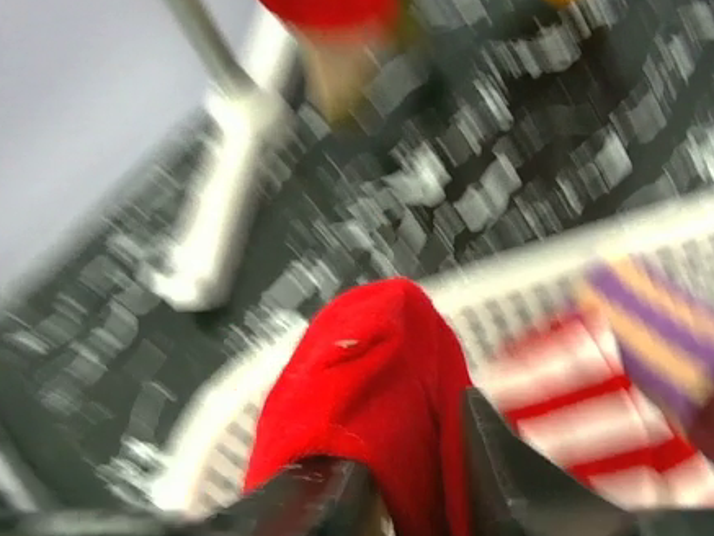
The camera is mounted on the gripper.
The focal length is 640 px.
Say how far the surface at <471, 105> is from the surface at <371, 301>.
(a) 19.1 cm (b) 37.1 cm
b

By how much does the camera's distance to the surface at <709, 396> exceed its distance to the surface at <371, 301>?
(a) 18.3 cm (b) 8.5 cm (c) 4.0 cm (d) 39.3 cm
b

Let me know the depth of the surface at <471, 105>.
(a) 18.3 cm (b) 11.4 cm (c) 47.4 cm (d) 29.4 cm
c

How far apart are the surface at <206, 481> and the surface at <56, 54> in real space, point to point?
(a) 63.9 cm (b) 97.8 cm (c) 41.7 cm
c

Distance of the surface at <108, 90> relative to the surface at <709, 396>?
(a) 79.5 cm (b) 26.2 cm (c) 54.9 cm (d) 37.9 cm
c

Along the viewing direction, how far away is the surface at <206, 481>?
(a) 29.4 cm (b) 45.2 cm (c) 69.4 cm (d) 106.6 cm
a

I want to know how far the surface at <100, 299> is from the camera.
(a) 104.6 cm (b) 23.7 cm (c) 49.8 cm (d) 219.8 cm
c

